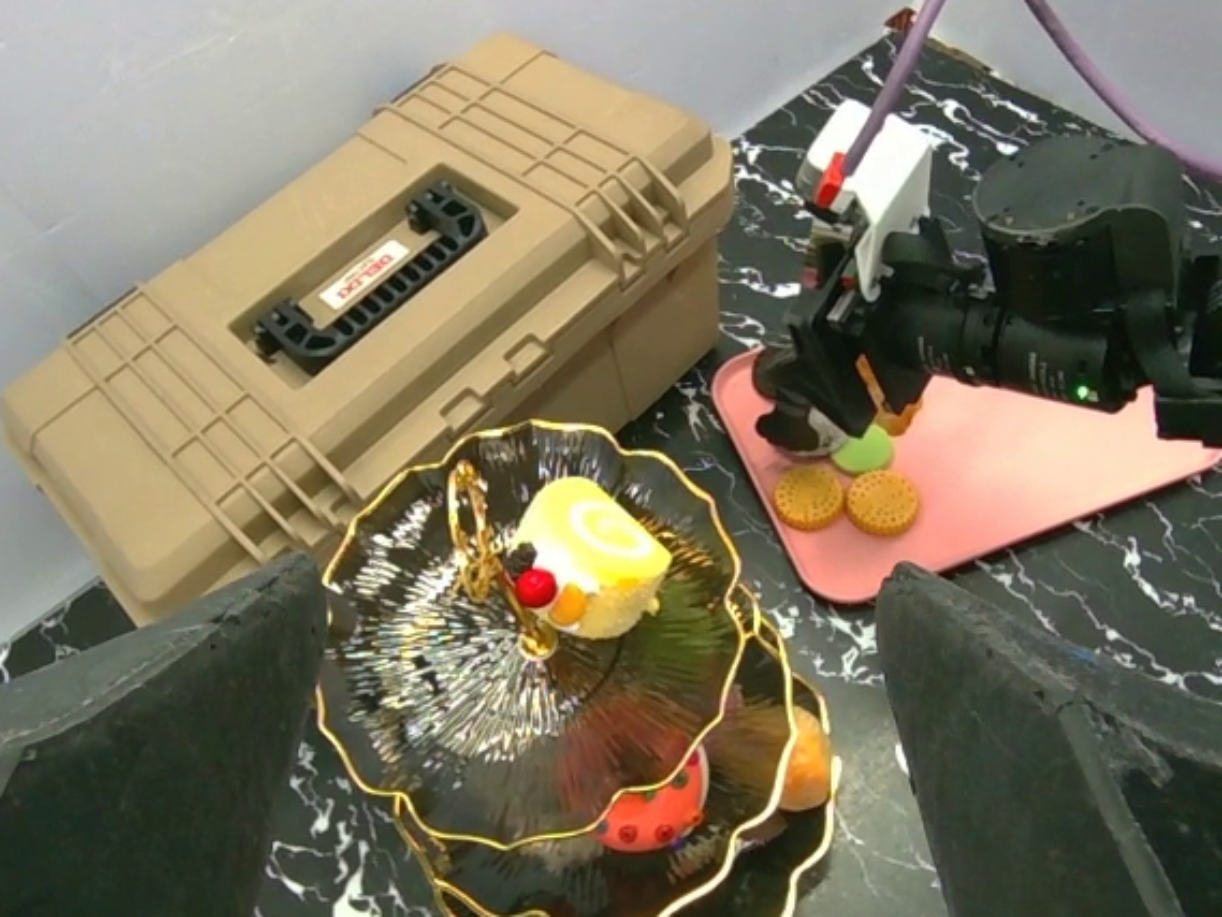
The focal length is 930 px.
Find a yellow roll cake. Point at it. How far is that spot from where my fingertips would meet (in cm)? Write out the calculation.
Where the fingertips would meet: pixel (597, 573), depth ≈ 14.9 cm
Yellow roll cake: pixel (589, 548), depth ≈ 34.0 cm
Ahead = object depth - fingertip depth = 34.0 - 14.9 = 19.1 cm
Right of the fingertips ≈ -0.6 cm
Down from the fingertips ≈ 1.4 cm
Distance = √(ahead² + right² + down²) = √(19.1² + (-0.6)² + 1.4²) = 19.2 cm
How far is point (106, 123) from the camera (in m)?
0.577
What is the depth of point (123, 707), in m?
0.088
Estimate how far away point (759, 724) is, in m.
0.437
